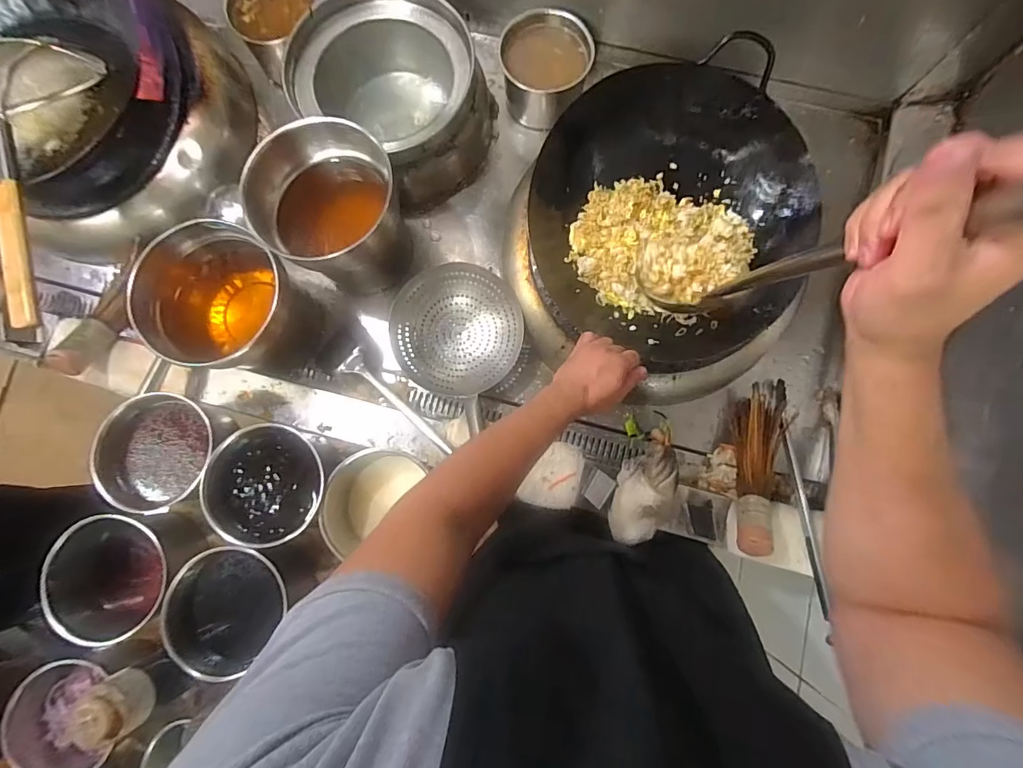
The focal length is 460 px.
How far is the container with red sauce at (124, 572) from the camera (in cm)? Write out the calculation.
Edge pixels: (50, 548), (207, 547)
Real size ≈ 24.4 cm
Apparent size = √((207 - 50)² + (548 - 547)²) = 157 px
Depth = focal length × real size / apparent size = 460 × 24.4 / 157 = 71.5 cm
